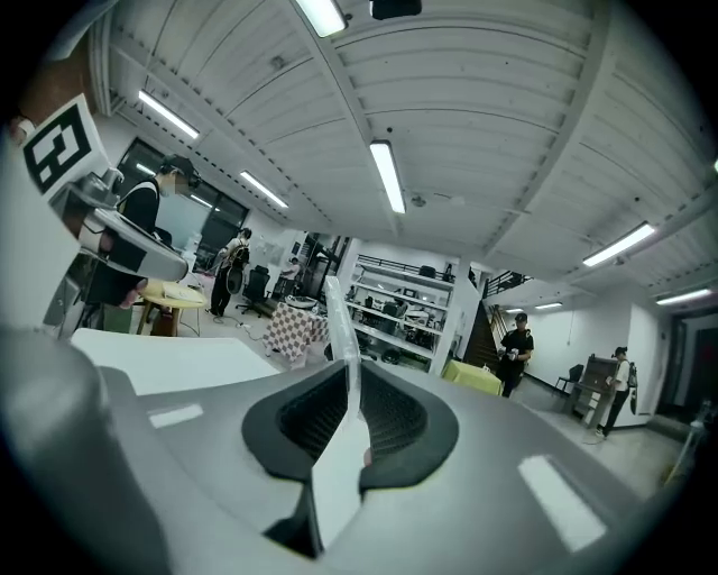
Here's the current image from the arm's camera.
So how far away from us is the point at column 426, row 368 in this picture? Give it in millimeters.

Its depth is about 3031 millimeters.

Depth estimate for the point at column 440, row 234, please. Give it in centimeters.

Looks like 326.9 centimeters.

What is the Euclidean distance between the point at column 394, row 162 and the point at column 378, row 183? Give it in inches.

approx 25.9 inches

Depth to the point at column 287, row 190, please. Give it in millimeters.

Its depth is about 3156 millimeters.

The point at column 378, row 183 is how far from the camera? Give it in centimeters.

Looks like 218.2 centimeters.

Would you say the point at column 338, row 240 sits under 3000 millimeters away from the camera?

No.

